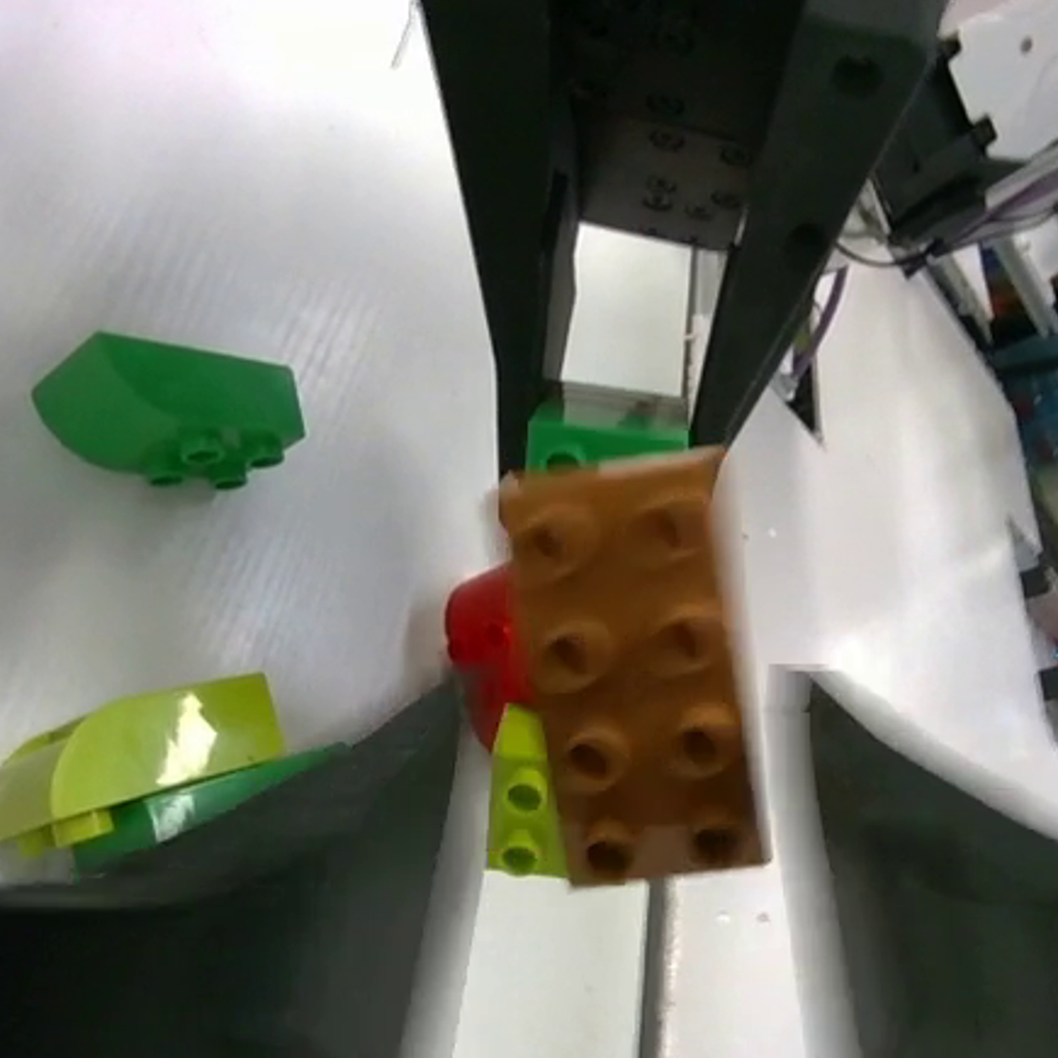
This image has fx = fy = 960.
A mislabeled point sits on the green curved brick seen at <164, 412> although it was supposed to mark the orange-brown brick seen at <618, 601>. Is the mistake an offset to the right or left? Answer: left
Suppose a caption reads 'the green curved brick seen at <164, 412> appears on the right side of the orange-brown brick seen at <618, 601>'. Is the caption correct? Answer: no
